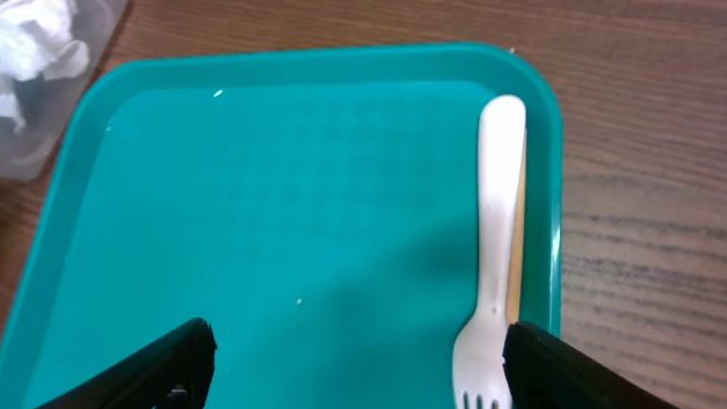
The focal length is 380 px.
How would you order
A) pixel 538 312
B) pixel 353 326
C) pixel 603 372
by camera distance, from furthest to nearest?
pixel 353 326 > pixel 538 312 > pixel 603 372

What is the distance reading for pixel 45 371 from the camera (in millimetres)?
225

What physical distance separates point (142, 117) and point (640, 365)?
30.9cm

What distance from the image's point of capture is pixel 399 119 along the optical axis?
0.669 feet

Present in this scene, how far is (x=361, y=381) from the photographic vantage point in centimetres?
17.7

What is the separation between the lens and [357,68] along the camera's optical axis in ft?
0.69

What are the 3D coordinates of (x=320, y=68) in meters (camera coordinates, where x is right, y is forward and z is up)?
(-0.025, 0.216, 0.078)

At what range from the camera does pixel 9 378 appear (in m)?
0.22

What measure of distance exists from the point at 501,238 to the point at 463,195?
2.9cm

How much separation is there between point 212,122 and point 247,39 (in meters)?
0.06

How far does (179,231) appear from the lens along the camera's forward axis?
0.22 metres

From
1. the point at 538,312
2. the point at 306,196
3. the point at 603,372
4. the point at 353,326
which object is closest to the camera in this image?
the point at 603,372

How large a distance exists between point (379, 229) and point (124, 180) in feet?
0.58

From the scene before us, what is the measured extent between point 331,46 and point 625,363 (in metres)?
0.22

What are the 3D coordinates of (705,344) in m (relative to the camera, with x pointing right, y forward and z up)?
(0.135, 0.150, -0.055)

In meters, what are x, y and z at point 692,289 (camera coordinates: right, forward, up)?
(0.135, 0.155, -0.035)

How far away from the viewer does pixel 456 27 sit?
21.2 cm

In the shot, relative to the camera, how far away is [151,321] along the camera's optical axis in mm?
214

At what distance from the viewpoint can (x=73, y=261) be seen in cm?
24.0

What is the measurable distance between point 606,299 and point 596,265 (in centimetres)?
1.5

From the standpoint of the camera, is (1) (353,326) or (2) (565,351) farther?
(1) (353,326)

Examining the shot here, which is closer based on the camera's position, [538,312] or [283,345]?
[538,312]

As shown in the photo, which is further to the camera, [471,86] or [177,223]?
[177,223]
